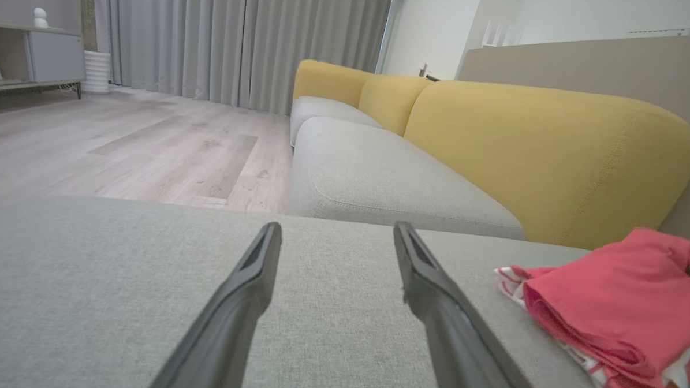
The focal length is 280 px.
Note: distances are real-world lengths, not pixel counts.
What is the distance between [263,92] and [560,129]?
3217 mm

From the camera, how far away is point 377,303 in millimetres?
246

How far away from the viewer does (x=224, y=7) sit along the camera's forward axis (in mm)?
2982

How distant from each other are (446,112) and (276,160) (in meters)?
1.034

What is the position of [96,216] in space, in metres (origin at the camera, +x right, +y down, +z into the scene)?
(-0.277, 0.025, 0.297)

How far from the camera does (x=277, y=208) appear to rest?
1.195m

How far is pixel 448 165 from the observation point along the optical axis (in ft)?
3.806

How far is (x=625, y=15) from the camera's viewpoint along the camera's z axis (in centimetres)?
112.5

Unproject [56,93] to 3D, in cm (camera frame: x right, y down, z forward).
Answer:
(-236.2, -82.8, 215.5)

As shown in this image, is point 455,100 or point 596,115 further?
point 455,100

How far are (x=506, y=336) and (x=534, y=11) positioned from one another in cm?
199.1

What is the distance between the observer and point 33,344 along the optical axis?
0.151 m

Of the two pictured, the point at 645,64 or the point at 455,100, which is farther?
the point at 455,100

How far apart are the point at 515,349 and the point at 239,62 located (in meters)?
3.642

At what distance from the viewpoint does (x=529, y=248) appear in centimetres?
46.6

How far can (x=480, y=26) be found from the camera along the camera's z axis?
1.702m

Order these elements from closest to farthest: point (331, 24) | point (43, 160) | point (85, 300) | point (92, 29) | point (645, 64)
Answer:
point (85, 300)
point (645, 64)
point (43, 160)
point (92, 29)
point (331, 24)
